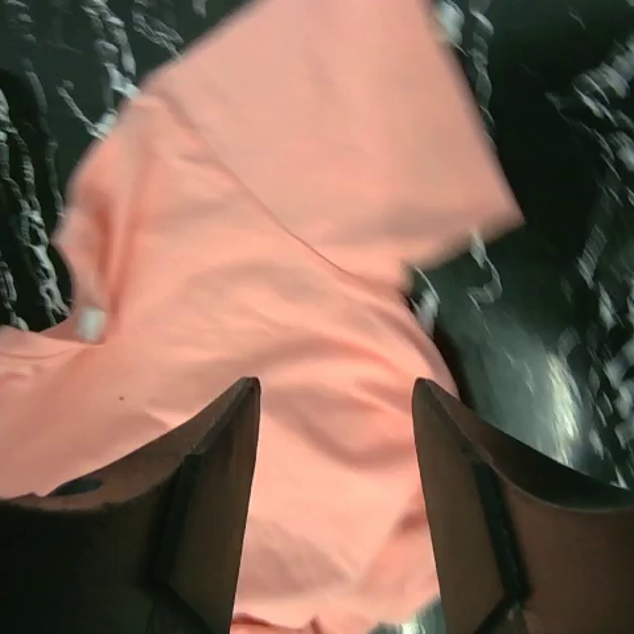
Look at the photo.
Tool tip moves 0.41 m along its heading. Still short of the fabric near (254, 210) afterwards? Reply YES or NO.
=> NO
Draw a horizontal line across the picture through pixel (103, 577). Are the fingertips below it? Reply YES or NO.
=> NO.
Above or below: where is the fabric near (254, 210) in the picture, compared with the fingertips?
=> In the picture, the fabric near (254, 210) is above the fingertips.
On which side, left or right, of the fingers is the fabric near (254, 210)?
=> It's left for the fabric near (254, 210).
